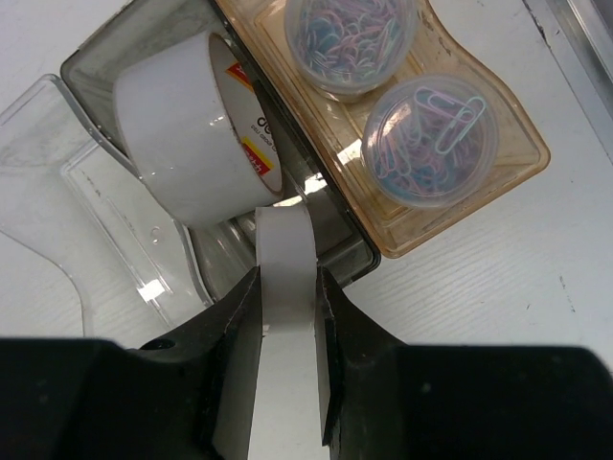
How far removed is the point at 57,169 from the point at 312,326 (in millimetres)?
212

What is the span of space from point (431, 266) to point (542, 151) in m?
0.10

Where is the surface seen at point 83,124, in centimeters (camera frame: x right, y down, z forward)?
(-10.8, -5.4, 18.0)

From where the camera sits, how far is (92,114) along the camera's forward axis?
0.18 m

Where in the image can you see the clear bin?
(87, 192)

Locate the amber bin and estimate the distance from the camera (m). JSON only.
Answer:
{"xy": [517, 158], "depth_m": 0.153}

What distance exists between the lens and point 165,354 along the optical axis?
0.07 m

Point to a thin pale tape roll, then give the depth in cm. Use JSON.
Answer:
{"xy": [283, 241], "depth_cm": 14.6}

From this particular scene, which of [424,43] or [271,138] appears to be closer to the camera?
[424,43]

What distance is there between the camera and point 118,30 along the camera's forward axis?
0.17m

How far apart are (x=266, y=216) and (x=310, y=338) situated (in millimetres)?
120

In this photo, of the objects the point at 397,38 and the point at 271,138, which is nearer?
the point at 397,38

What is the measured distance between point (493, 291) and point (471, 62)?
0.438 ft

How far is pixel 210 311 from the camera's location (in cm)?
9.8

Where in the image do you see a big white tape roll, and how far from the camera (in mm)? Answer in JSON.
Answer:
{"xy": [187, 134], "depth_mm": 148}

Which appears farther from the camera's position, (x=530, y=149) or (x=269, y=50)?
(x=269, y=50)

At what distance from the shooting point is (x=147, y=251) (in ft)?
0.82

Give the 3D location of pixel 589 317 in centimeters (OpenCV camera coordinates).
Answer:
(16.9, 4.9, 22.1)

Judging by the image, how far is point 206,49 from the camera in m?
0.15

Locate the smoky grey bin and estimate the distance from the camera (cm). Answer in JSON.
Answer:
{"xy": [101, 53], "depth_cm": 17.5}

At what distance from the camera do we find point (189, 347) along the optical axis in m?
0.07

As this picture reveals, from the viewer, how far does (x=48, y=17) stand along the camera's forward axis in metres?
0.24
